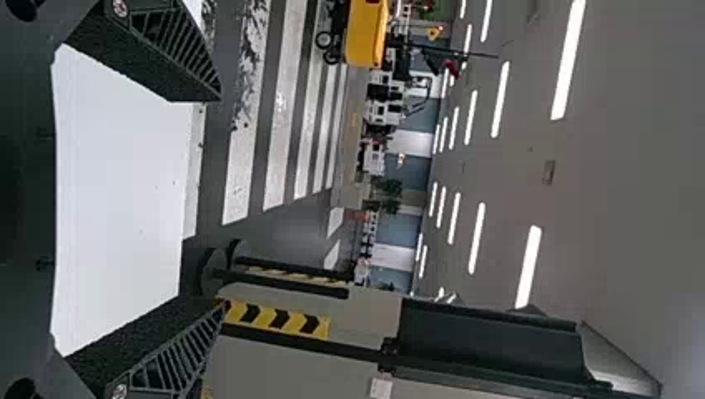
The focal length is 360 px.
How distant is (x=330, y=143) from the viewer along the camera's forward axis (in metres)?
5.584

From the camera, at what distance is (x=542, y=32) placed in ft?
14.980

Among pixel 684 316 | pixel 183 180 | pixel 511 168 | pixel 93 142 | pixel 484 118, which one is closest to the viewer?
pixel 93 142

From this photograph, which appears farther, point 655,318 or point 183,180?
point 655,318

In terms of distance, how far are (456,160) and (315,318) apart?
7.749 metres

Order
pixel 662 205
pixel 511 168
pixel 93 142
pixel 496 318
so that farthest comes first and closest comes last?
1. pixel 511 168
2. pixel 662 205
3. pixel 496 318
4. pixel 93 142

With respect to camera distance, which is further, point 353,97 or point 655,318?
point 353,97

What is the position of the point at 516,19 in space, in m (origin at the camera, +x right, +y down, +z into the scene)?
(2.553, -2.893, 5.789)

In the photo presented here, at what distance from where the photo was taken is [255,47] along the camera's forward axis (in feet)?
8.019

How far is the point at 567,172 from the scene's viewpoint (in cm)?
339.5

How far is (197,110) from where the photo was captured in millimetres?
1860

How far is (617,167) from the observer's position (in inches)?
104.88

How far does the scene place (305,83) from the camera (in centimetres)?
374.4

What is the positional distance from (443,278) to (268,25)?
23.952 feet

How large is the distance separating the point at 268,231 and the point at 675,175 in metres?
2.986

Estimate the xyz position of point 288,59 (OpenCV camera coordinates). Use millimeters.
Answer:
(-606, -1212, 3136)

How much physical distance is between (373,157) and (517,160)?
4.699m

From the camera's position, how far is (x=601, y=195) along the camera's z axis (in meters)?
2.817

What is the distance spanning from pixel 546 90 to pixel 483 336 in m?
3.718

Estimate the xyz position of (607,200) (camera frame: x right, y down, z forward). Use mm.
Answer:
(1899, 18, 2727)

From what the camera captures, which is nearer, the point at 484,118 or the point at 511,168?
the point at 511,168

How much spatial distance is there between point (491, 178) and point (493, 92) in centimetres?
176.4

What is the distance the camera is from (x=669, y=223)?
2102 mm
